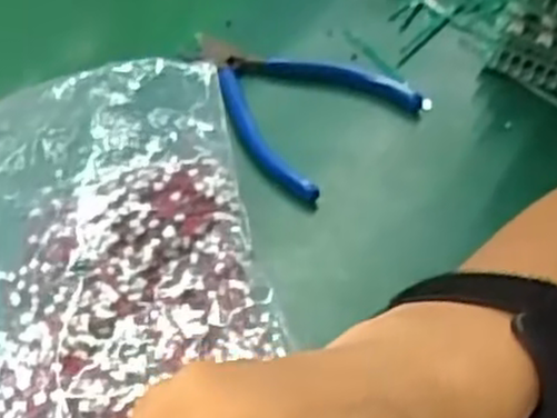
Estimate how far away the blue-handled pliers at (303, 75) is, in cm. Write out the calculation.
Opposite edges: (201, 58), (431, 107)
Actual span parallel to the image plane ≈ 13.8 cm
Span in the image = sqrt((431 - 201)^2 + (107 - 58)^2) = 235 px
Focal length ≈ 840 px
Distance from the camera = focal length * actual span / span in the image = 840 * 13.8 / 235 = 49.3 cm
